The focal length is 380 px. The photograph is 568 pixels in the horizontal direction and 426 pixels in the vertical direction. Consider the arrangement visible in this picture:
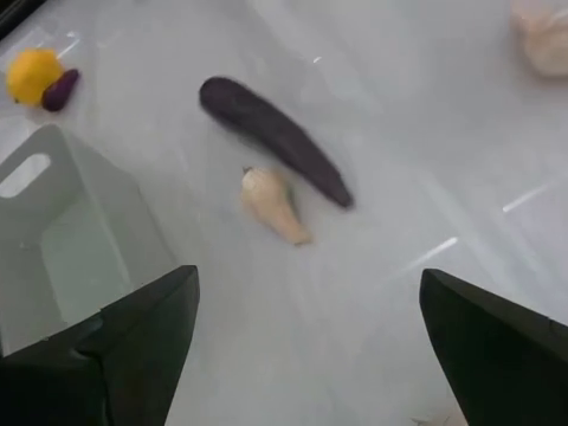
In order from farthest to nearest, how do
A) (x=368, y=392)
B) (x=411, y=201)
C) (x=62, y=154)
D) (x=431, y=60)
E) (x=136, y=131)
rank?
(x=136, y=131)
(x=62, y=154)
(x=431, y=60)
(x=411, y=201)
(x=368, y=392)

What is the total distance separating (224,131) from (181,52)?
0.399ft

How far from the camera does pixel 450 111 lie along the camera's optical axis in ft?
0.920

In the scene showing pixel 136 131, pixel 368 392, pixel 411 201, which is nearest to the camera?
pixel 368 392

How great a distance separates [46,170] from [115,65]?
0.165m

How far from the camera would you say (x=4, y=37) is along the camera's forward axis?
0.557 metres

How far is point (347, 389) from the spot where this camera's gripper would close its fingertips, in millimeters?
177

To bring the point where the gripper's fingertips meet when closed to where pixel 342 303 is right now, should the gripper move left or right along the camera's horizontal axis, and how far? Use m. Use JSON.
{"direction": "right", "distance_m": 0.033}

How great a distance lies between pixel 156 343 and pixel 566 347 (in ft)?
0.244

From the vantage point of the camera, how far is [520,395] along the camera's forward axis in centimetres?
7.0

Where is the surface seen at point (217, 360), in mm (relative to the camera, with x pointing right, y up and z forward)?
(-52, -113, 293)

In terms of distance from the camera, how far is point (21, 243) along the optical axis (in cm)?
37.2

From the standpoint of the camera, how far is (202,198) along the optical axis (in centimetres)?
34.0

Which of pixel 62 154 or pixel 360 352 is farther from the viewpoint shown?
pixel 62 154

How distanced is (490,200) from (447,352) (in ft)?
0.630

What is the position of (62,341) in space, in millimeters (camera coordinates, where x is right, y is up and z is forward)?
(-37, -21, 62)

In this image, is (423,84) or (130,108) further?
(130,108)

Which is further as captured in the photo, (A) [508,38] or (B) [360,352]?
(A) [508,38]

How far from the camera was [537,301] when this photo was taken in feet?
0.751

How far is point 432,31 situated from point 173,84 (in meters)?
0.249

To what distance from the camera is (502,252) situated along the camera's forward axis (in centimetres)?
24.3

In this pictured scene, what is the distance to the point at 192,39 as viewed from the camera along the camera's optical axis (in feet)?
1.324

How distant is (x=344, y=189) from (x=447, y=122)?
0.088 m

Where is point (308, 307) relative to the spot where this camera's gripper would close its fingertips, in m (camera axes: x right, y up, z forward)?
(0.009, -0.049, 0.169)

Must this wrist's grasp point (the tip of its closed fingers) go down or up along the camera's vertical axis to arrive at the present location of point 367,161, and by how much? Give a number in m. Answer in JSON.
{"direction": "up", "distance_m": 0.058}

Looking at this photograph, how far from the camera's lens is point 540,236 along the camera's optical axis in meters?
0.238

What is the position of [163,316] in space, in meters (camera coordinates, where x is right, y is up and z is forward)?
(-0.025, -0.022, 0.079)
